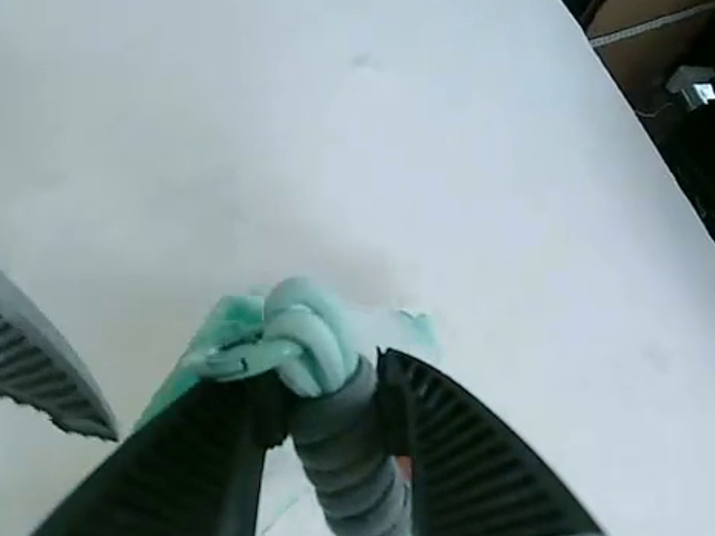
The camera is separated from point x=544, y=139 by 492 mm.
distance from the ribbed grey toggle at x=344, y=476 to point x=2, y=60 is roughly 355 mm
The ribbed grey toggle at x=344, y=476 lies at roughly 129 mm from the camera.
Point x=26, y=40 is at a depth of 393 mm.
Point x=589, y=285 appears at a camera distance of 459 mm.
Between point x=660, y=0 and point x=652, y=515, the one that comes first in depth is point x=652, y=515.
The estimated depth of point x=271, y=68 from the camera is 439 mm.
